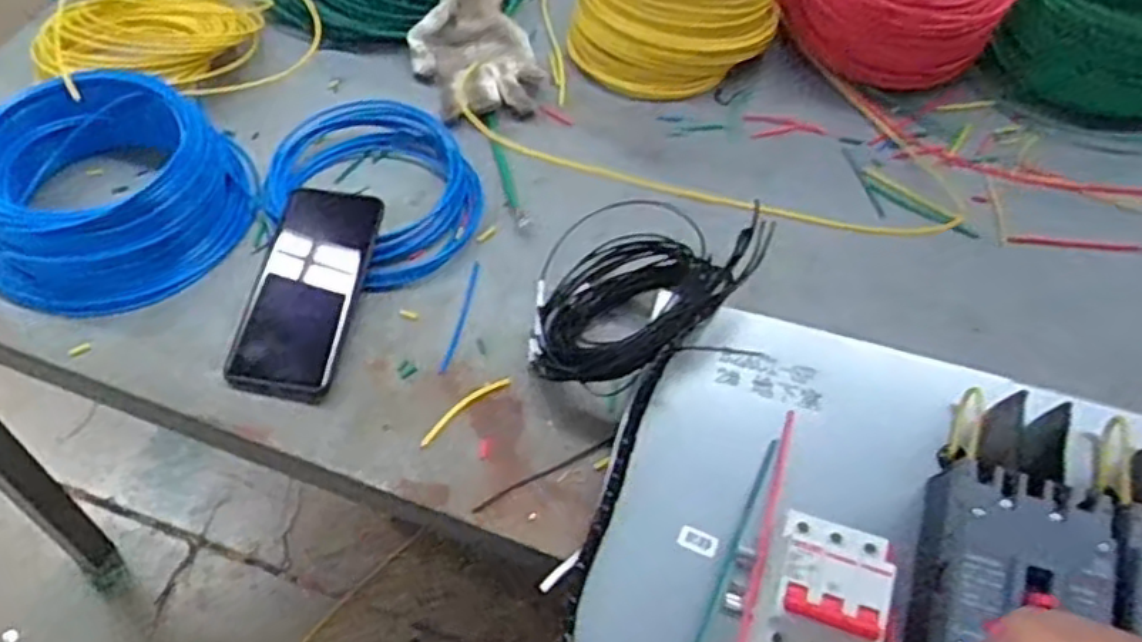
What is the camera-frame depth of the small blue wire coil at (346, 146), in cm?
69.3
